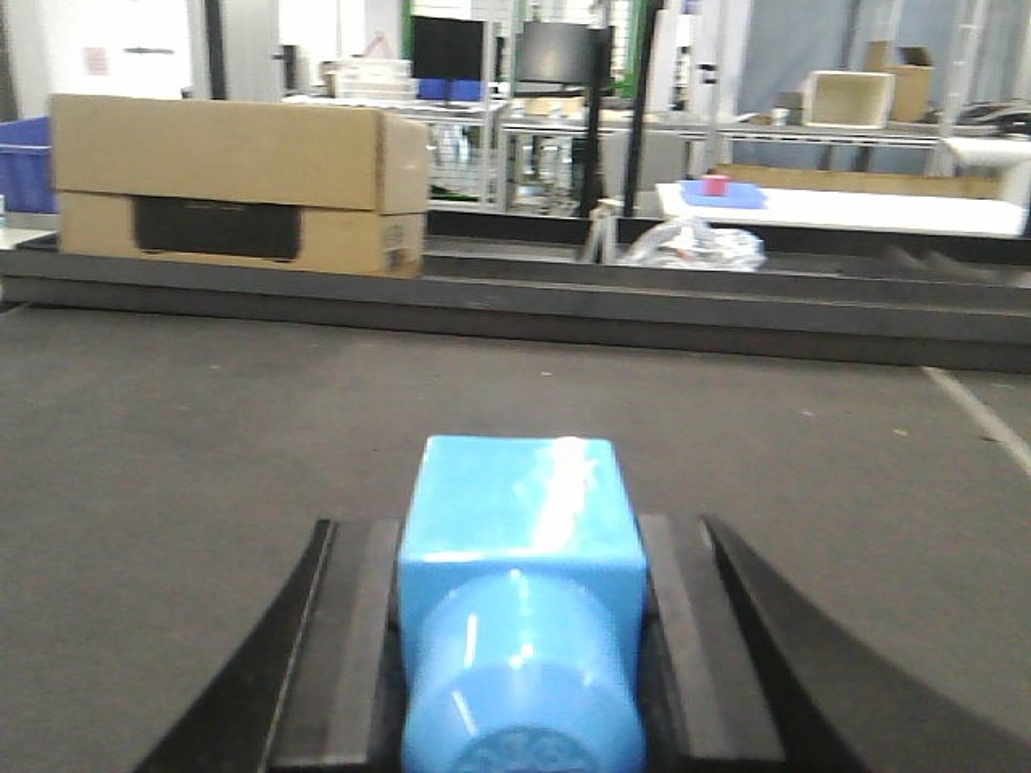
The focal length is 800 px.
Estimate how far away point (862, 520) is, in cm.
68.4
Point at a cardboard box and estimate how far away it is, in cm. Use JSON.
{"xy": [227, 184], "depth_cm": 106.7}
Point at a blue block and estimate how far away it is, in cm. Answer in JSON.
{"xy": [519, 485], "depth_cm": 11.2}
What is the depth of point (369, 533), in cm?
10.5
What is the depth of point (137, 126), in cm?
106.1
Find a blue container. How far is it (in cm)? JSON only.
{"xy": [24, 161], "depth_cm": 168.7}
